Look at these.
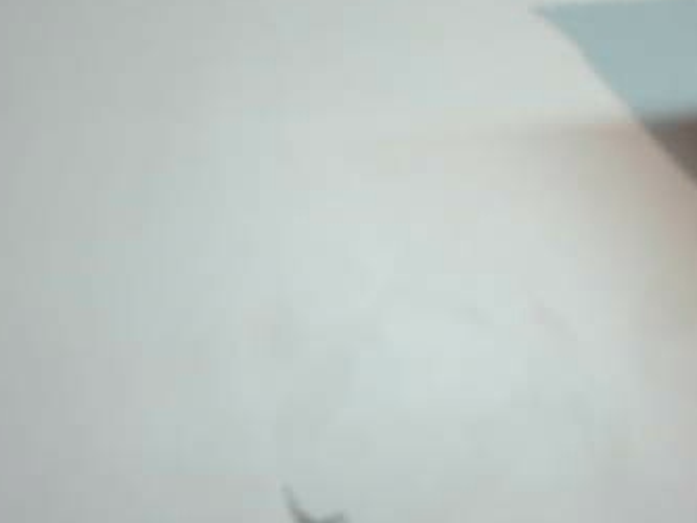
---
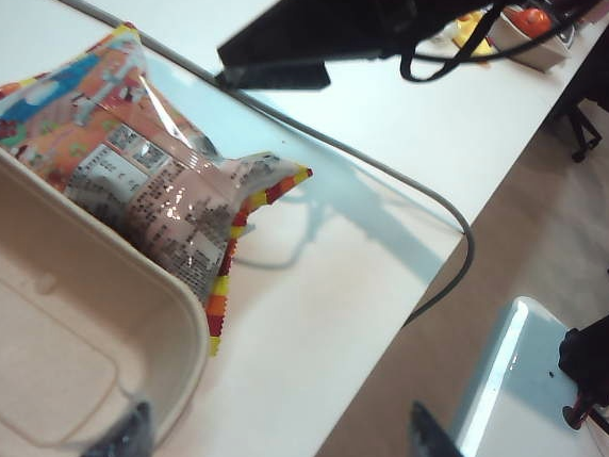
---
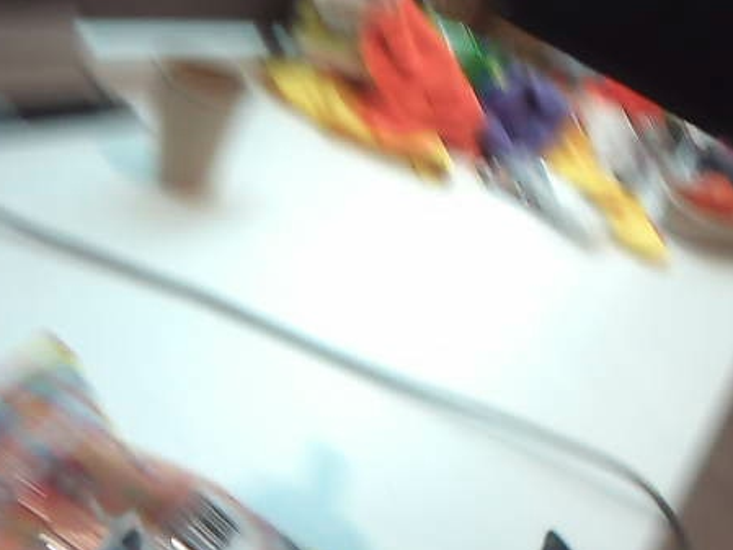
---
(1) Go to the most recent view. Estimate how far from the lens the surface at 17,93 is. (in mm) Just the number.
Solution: 685
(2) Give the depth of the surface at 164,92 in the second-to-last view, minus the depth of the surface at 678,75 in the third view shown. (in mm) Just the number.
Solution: 177
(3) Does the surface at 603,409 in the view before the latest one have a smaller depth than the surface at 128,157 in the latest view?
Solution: yes
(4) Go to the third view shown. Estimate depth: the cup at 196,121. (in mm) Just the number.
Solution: 603
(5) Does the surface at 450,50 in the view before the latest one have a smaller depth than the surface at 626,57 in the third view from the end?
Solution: no
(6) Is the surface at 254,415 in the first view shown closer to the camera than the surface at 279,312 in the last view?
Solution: yes
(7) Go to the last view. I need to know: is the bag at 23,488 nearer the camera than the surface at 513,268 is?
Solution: yes
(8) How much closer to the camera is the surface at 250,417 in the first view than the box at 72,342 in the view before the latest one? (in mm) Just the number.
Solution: 61
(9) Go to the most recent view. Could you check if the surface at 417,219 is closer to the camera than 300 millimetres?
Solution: no
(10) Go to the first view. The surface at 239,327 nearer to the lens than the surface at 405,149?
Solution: yes
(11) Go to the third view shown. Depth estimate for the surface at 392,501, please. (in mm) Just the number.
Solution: 456
